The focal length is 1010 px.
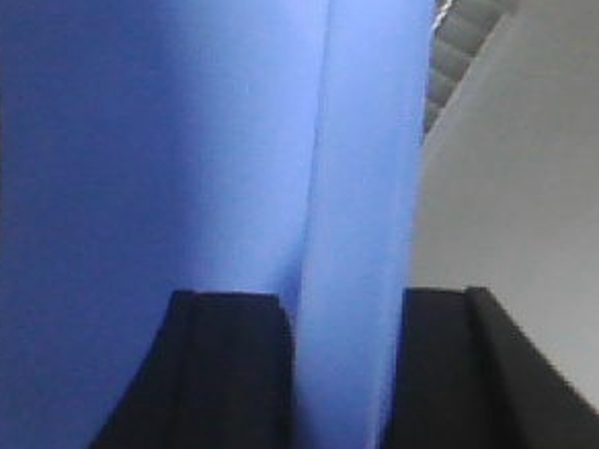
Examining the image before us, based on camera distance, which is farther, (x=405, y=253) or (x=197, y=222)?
(x=197, y=222)

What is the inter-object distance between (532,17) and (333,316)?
45.66 inches

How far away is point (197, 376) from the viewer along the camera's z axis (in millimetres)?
93

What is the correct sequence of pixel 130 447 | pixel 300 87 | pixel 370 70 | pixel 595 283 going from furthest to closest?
pixel 595 283 > pixel 300 87 > pixel 370 70 > pixel 130 447

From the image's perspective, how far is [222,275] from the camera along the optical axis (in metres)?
0.175

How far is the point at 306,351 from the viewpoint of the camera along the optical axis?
0.326 ft

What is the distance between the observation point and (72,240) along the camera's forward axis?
19.1cm

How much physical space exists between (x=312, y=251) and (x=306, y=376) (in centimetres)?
1.3

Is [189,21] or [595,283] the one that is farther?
[595,283]

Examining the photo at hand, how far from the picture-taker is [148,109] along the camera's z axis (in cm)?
18.9

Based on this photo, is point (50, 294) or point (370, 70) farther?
point (50, 294)

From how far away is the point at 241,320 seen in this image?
0.103 meters

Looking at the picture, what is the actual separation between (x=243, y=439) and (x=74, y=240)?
11.3cm

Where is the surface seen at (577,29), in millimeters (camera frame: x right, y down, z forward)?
(327, -228, 1166)

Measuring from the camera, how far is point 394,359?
98 millimetres

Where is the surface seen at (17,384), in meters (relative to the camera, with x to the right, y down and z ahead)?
(-0.049, 0.027, 0.183)

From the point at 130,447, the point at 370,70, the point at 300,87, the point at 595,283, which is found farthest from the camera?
the point at 595,283

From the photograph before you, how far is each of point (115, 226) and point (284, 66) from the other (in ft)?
0.142

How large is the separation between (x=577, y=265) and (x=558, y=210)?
0.214ft

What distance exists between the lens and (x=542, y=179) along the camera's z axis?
1.170 meters

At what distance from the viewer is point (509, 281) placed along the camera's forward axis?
1.175 meters

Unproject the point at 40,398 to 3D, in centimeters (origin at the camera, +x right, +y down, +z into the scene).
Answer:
(-4.4, 2.9, 18.1)
